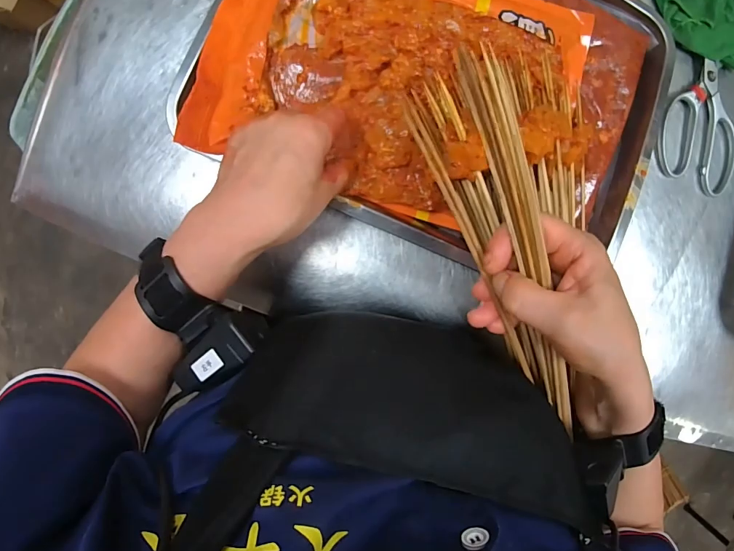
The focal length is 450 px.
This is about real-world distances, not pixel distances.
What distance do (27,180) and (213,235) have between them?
0.323 m

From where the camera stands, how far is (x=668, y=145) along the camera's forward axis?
0.354 metres

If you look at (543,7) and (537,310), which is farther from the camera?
(543,7)

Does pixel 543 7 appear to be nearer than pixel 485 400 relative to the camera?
No

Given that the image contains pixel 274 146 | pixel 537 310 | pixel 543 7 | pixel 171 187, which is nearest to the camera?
pixel 537 310

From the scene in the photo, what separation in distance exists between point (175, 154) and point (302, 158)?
6.96 inches

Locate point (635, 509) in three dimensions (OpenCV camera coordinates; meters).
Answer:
(0.206, 0.183, 0.266)

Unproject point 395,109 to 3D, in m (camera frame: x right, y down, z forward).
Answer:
(0.021, -0.124, 0.319)

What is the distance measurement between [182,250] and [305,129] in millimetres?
107

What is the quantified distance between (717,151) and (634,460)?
0.345 m

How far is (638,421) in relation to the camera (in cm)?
23.7

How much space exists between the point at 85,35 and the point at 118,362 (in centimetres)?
35.5

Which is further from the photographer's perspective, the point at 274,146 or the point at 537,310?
the point at 274,146

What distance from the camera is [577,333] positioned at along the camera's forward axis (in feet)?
0.713

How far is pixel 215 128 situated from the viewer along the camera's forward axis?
0.325 m

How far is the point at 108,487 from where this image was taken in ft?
0.528

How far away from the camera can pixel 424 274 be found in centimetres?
37.5

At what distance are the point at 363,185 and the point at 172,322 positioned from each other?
0.571 ft

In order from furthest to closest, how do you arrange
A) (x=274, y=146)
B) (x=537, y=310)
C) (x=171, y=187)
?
(x=171, y=187)
(x=274, y=146)
(x=537, y=310)

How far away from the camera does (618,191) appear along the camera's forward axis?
0.334 meters

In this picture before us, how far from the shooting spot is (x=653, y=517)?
0.273 m

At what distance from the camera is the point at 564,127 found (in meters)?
0.275

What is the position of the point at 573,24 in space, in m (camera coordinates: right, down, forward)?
(0.174, -0.207, 0.304)
